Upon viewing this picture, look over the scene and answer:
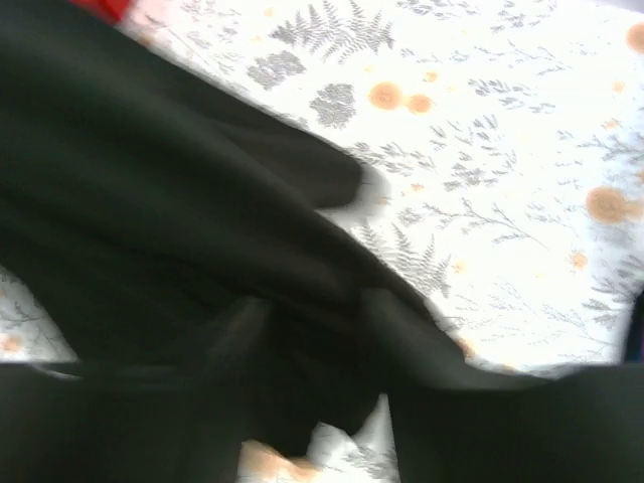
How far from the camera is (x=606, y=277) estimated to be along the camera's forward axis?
0.388 meters

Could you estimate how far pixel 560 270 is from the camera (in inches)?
15.56

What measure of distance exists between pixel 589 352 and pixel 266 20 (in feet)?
1.722

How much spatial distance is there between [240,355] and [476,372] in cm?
6.0

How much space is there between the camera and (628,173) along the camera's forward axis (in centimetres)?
40.6

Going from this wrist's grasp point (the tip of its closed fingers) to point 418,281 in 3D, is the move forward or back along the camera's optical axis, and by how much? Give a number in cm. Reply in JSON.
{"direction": "forward", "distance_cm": 26.1}

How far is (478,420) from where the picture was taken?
0.166ft

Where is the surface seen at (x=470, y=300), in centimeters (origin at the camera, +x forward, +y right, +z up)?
(40.0, 15.0, -5.5)

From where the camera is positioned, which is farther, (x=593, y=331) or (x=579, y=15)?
(x=579, y=15)

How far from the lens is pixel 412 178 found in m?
0.433

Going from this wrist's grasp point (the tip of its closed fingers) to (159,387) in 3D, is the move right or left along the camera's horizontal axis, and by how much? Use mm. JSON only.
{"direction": "left", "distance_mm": 23}

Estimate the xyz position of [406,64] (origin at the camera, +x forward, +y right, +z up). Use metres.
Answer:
(0.463, 0.098, 0.213)

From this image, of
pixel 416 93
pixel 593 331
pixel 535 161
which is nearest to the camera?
pixel 593 331

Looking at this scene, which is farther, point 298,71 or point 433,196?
point 298,71

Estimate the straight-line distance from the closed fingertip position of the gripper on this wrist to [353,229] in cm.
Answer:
28.4

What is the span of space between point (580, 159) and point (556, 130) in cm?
4.0

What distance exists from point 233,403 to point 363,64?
0.456 metres

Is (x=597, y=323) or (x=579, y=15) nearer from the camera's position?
(x=597, y=323)

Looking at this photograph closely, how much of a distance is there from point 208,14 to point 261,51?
0.317 feet

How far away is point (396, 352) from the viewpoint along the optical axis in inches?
3.92

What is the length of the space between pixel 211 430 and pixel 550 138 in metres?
0.463

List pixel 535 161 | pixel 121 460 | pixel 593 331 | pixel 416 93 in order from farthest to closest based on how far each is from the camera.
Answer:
1. pixel 416 93
2. pixel 535 161
3. pixel 593 331
4. pixel 121 460

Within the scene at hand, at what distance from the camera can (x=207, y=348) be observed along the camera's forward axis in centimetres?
8.9

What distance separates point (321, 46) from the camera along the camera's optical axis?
1.581 feet

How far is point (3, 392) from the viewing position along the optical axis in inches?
1.35

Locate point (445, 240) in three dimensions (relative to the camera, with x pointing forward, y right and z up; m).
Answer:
(0.415, 0.129, 0.005)

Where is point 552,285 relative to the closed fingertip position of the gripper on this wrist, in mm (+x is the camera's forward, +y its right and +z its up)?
(244, 232, -20)
